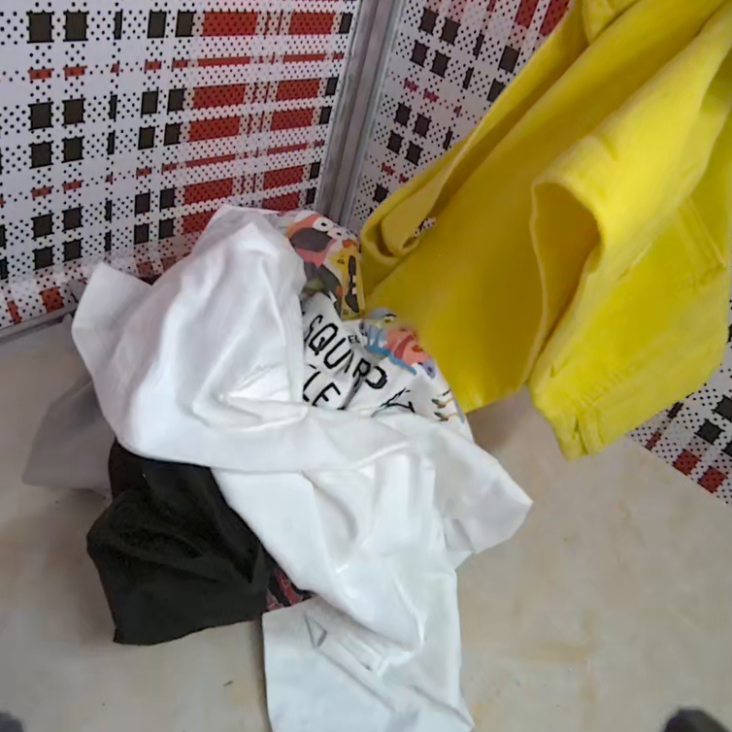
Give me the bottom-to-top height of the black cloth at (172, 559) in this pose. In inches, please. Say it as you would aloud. Five inches.
